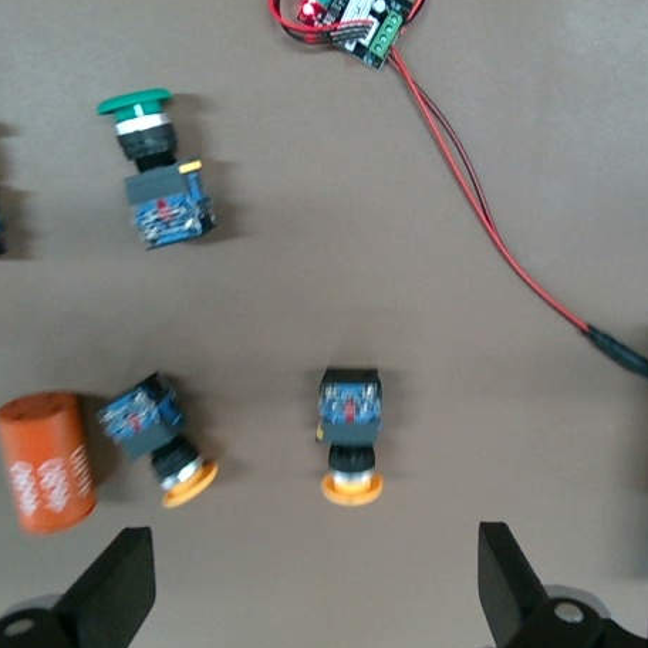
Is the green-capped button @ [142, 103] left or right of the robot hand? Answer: Left
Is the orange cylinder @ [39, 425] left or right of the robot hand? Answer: Left
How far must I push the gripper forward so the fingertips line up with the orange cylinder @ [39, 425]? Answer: 6 inches
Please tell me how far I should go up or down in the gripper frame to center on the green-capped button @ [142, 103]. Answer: Up 7 inches
